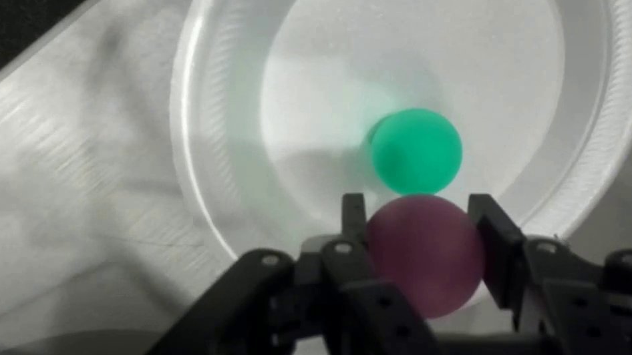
the green ball at (417,151) camera distance (cm) = 22
the purple ball at (427,257) to the green ball at (417,151) straight line (cm) = 8
depth at the plate at (428,21) (cm) = 22
sensor-to-surface at (252,294) distance (cm) = 11
